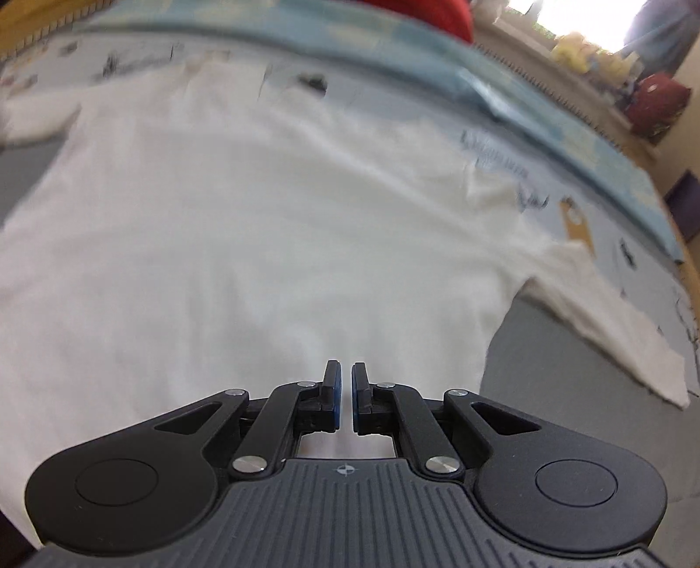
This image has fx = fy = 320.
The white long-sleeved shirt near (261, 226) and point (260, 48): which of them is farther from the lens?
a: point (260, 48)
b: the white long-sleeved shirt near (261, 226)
a
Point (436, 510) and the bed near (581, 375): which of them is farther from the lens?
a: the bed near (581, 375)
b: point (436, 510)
a
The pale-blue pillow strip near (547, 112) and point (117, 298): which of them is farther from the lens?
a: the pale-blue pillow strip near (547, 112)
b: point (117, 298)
a
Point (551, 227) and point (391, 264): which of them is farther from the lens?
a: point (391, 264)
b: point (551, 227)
b
